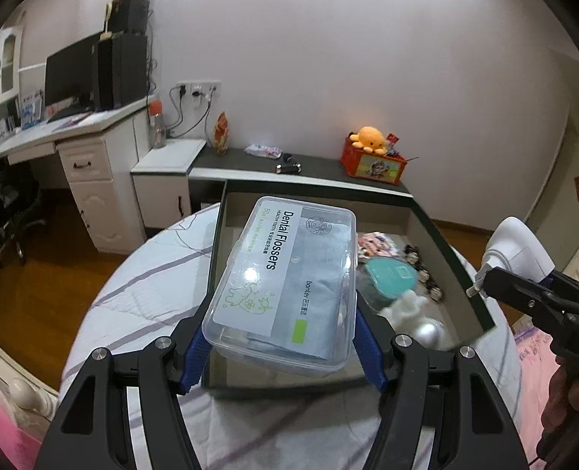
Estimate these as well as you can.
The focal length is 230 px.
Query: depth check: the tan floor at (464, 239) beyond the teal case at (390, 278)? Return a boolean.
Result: True
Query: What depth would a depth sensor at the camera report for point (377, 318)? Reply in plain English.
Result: Roughly 9.0 cm.
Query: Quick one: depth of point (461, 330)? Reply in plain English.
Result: I'd estimate 20.6 cm.
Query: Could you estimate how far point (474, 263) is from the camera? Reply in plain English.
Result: Roughly 149.6 cm.
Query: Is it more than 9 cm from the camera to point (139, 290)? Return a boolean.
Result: True
